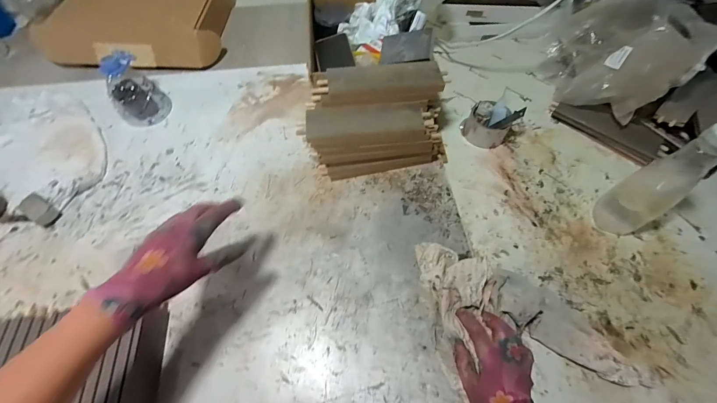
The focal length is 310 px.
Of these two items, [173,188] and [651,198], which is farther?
[173,188]

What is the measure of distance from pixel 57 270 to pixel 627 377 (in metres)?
0.904

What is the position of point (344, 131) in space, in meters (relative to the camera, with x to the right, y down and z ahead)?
(-0.024, -0.121, 0.542)

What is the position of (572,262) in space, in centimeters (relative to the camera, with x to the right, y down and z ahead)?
(37.0, 10.6, 54.4)

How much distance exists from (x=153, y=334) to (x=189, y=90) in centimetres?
55.8

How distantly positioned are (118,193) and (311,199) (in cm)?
38.2

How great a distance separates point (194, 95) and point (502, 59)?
2.614 ft

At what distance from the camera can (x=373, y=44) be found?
71.2 cm

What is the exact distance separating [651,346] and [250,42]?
1057 millimetres

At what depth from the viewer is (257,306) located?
49.8 centimetres

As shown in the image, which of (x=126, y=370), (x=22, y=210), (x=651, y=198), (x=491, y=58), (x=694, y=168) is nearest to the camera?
(x=126, y=370)

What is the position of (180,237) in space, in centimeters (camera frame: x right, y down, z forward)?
(-19.6, 4.0, 34.6)

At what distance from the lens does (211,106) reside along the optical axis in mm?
718

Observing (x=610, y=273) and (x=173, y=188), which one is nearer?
(x=610, y=273)

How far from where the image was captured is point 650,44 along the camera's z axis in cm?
59.1

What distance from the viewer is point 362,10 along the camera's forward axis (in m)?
0.737

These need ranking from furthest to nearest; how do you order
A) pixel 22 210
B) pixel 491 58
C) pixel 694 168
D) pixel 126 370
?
pixel 491 58
pixel 22 210
pixel 694 168
pixel 126 370

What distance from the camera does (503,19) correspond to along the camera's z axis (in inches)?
33.83

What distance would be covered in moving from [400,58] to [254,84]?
14.42 inches

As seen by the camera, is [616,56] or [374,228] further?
[616,56]

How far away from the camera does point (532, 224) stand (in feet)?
1.946

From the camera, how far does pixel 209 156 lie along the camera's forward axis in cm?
65.7

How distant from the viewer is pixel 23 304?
51.2cm
